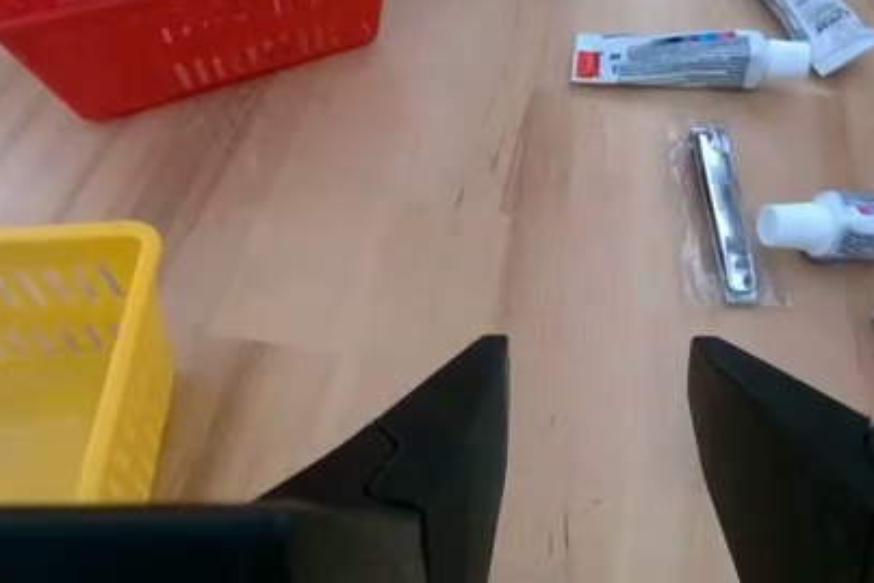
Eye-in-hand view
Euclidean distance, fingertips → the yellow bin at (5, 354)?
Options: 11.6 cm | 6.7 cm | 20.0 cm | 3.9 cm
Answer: 20.0 cm
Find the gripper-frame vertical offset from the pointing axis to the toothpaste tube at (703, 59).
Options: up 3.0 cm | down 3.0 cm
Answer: up 3.0 cm
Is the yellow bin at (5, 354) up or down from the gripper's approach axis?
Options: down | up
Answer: down
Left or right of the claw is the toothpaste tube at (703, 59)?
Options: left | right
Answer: right
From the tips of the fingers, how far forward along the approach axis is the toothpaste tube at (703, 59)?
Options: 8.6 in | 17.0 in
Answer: 8.6 in
